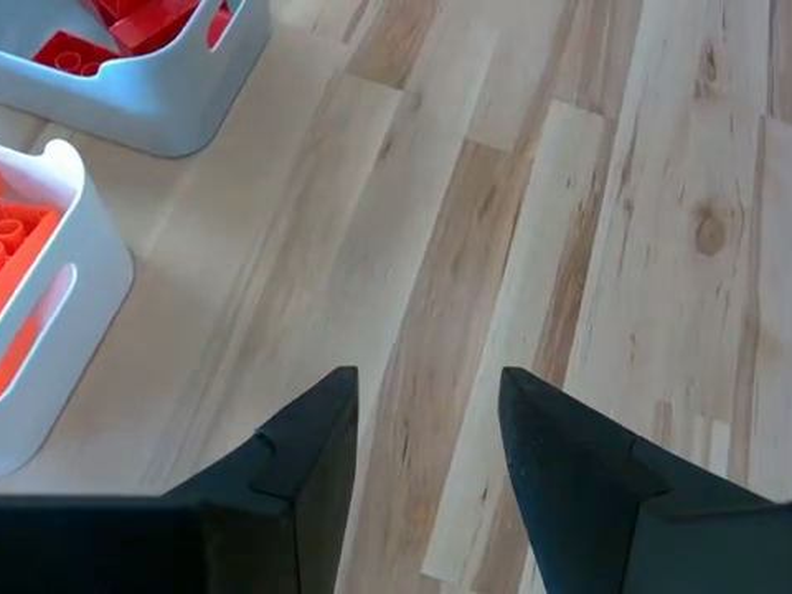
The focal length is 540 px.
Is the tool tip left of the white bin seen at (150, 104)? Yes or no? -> no
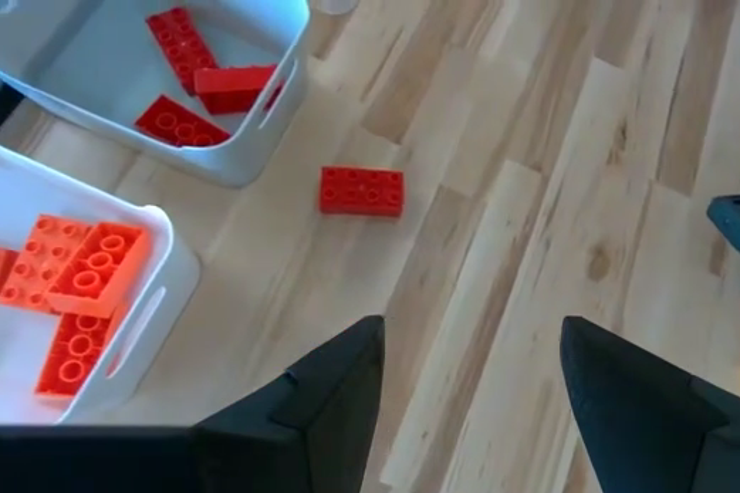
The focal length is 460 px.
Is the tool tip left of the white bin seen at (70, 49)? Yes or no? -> no
